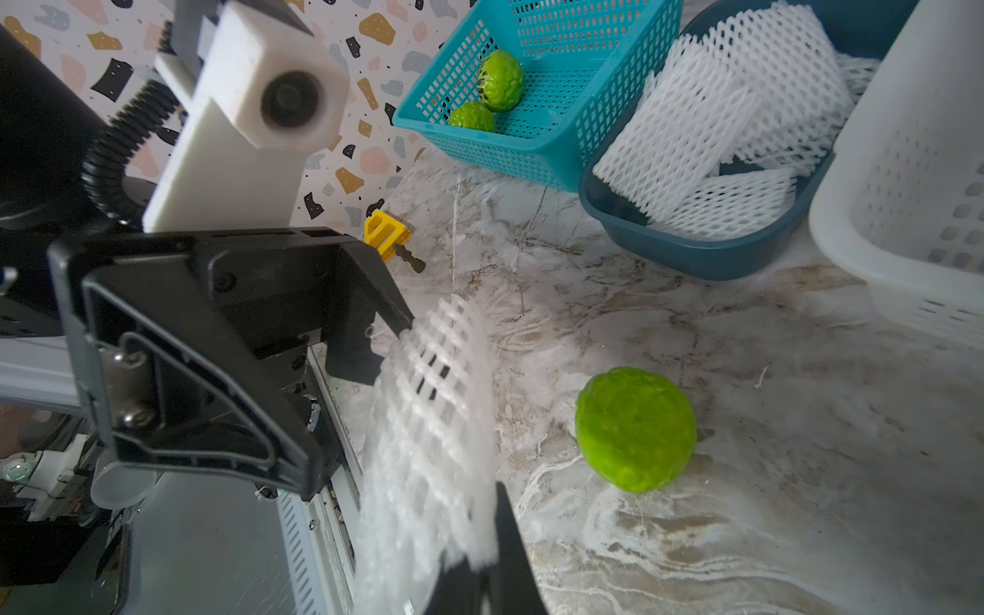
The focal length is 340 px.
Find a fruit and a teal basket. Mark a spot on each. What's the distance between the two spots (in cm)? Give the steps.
Fruit: at (633, 419), depth ≈ 20.3 cm
Teal basket: at (589, 47), depth ≈ 48.2 cm
Gap in the image plane ≈ 40.3 cm
Depth gap = 48.2 − 20.3 = 27.9 cm
Straight-line distance = √(gap in the image plane² + depth gap²) = √(40.3² + 27.9²) = 49.0 cm
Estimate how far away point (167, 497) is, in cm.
63.1
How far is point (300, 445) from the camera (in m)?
0.10
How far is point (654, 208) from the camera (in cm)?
28.8
